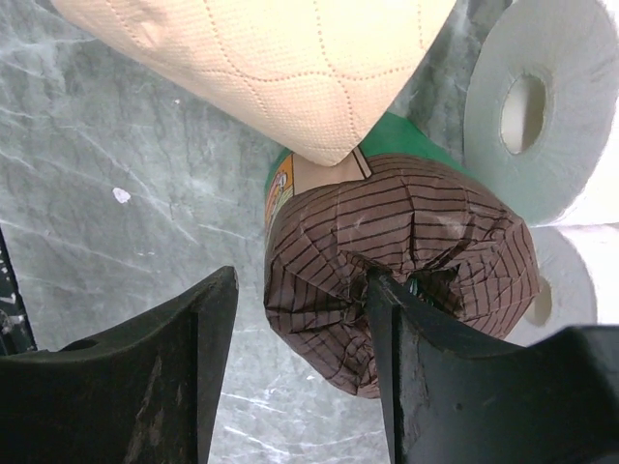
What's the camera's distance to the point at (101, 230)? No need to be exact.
24 cm
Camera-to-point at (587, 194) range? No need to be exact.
15 cm
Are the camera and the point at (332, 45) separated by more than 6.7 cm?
yes
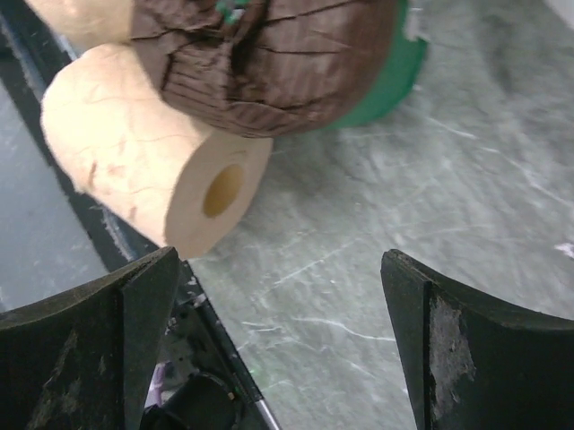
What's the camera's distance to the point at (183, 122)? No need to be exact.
19 cm
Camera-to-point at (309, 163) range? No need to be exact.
26 cm
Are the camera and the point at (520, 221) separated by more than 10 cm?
yes
